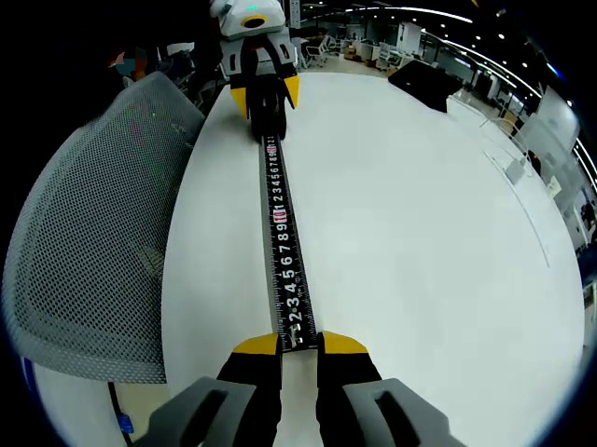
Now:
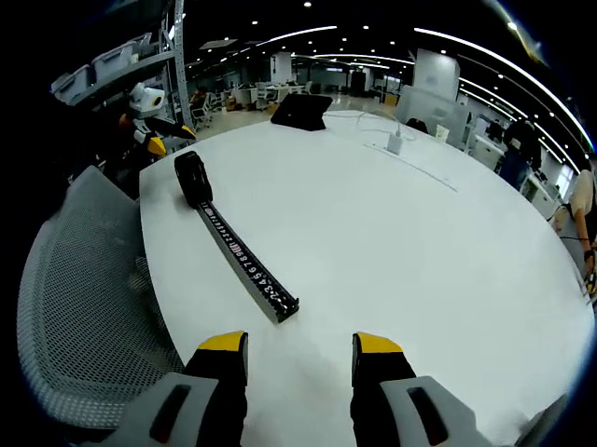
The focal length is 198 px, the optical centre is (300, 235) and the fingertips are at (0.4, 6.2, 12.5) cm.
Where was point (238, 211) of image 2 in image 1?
[304, 157]
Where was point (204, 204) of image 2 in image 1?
[271, 139]
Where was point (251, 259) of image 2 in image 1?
[292, 239]
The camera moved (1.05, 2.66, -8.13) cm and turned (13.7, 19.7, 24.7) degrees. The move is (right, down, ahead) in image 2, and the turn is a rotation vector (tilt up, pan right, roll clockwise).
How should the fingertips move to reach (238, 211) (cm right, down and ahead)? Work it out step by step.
In image 1: (304, 157)
Lens distortion: too large to triangulate
Depth by eye ~ 29.0 cm
Right of the camera ~ -9.5 cm
Down from the camera ~ -3.6 cm
Offset = (right, down, depth) - fingertips = (-9.5, -3.6, 29.0) - (0.4, 6.2, 12.5) = (-9.9, -9.8, 16.5) cm
Would the fingertips close on that exact spot? no
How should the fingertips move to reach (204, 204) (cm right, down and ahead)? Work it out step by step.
In image 1: (271, 139)
Lens distortion: too large to triangulate
Depth by eye ~ 29.2 cm
Right of the camera ~ -15.6 cm
Down from the camera ~ -5.0 cm
Offset = (right, down, depth) - fingertips = (-15.6, -5.0, 29.2) - (0.4, 6.2, 12.5) = (-16.0, -11.2, 16.7) cm
Would the fingertips close on that exact spot? no
